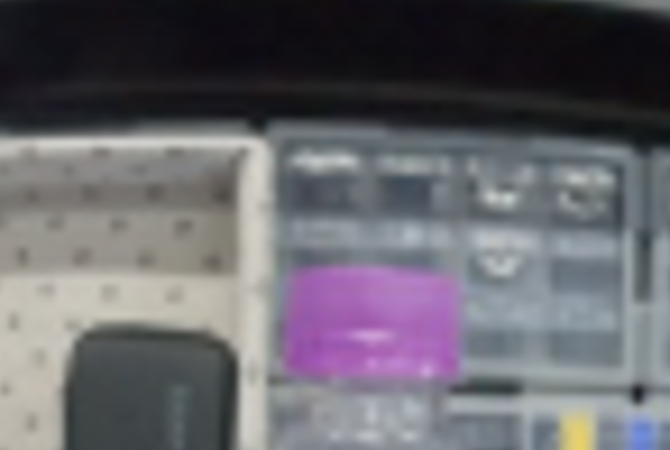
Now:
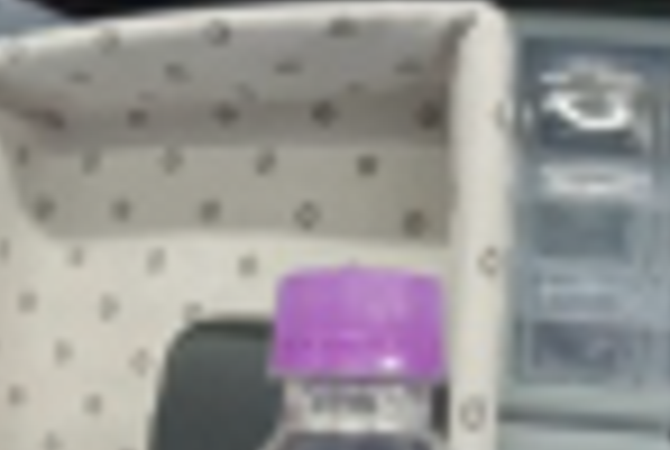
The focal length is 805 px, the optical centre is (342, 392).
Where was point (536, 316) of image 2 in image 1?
[292, 318]
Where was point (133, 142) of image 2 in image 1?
[28, 210]
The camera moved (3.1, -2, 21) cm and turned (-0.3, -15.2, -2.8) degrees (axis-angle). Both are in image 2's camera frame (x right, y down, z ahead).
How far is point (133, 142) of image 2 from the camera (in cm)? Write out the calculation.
Same point in image 1: (28, 210)
Lens distortion: too large to triangulate
Depth by eye ≈ 37.0 cm
